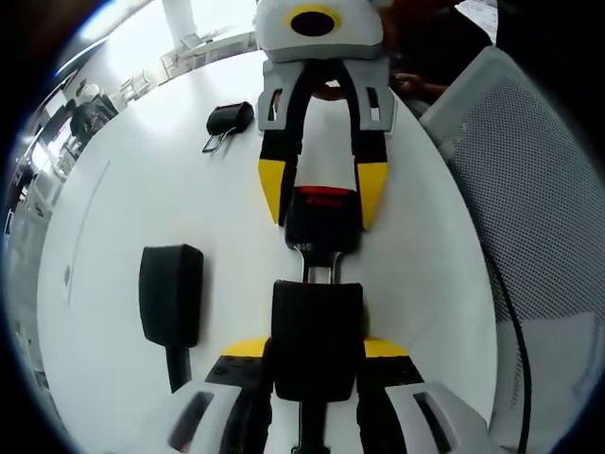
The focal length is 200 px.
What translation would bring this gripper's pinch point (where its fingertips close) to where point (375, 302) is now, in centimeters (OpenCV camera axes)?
(4.1, -1.6, 1.5)

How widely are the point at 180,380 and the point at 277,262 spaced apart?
0.419ft

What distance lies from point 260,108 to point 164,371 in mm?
224

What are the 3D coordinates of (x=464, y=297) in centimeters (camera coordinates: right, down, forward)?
(12.7, 4.7, 12.7)

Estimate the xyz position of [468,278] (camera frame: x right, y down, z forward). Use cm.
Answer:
(13.5, 3.2, 13.2)

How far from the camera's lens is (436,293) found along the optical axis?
130 millimetres

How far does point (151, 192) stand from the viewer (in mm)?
173

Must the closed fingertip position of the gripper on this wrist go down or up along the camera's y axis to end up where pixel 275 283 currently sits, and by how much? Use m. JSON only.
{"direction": "up", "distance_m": 0.036}

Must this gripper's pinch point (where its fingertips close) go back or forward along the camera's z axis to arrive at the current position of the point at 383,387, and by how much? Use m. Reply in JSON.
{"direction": "back", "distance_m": 0.060}

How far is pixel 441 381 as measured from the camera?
10.3 cm

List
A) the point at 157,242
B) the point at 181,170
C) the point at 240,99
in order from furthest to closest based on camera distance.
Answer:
the point at 240,99
the point at 181,170
the point at 157,242

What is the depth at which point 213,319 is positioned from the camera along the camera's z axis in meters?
0.127

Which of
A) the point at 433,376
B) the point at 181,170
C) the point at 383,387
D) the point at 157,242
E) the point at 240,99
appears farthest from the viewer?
the point at 240,99

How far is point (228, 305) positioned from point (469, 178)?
0.883 ft

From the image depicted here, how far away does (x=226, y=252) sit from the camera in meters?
0.145

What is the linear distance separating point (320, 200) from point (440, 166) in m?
0.154

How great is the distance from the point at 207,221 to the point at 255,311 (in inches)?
3.44

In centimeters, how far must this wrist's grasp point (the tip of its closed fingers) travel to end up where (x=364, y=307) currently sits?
3.8

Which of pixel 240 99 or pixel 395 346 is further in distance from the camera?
pixel 240 99

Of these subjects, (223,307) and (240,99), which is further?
(240,99)

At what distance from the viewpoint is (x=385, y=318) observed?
126 mm

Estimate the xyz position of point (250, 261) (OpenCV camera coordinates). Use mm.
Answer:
(-46, 15, 143)

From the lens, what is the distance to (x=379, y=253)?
143 mm

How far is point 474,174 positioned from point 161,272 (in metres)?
0.307

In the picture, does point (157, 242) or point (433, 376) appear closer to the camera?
point (433, 376)

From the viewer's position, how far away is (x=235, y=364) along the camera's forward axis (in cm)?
6.9

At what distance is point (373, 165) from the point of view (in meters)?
0.120
